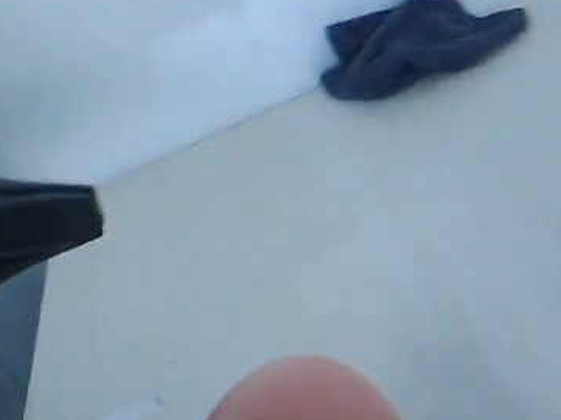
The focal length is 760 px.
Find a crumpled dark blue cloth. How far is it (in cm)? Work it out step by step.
Location: (423, 42)
Opposite edges: (322, 74), (505, 9)
Size in the image = sqrt((505 - 322)^2 + (74 - 9)^2) = 194 px
True size ≈ 19.6 cm
Distance from the camera = focal length * true size / size in the image = 760 * 19.6 / 194 = 76.8 cm
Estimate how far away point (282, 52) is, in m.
0.804
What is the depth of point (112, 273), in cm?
69.5
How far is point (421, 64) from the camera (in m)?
0.728
